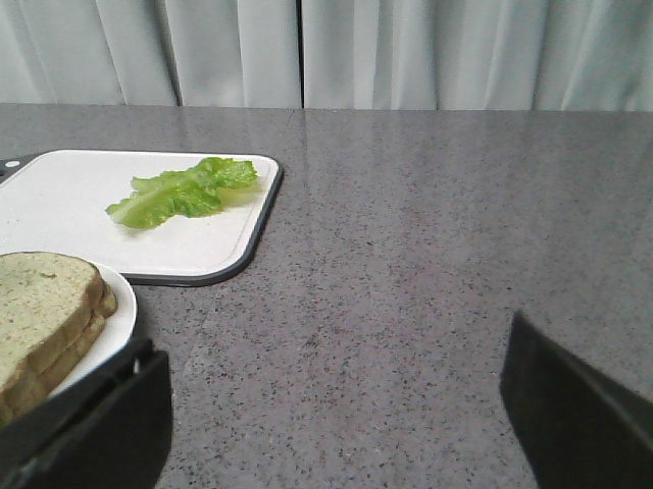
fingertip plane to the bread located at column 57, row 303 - 20.5 cm.
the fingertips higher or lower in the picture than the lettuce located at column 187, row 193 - Lower.
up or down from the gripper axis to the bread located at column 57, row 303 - Down.
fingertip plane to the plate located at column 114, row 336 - 21.3 cm.
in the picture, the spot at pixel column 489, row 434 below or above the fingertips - Below.
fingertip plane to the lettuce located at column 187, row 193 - 39.0 cm.
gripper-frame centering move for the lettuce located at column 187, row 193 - 14.3 cm to the left / 6.9 cm down.
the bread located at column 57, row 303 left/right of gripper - Left.
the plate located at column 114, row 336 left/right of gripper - Left.
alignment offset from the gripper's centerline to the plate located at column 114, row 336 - 15.4 cm to the left / 12.5 cm down.
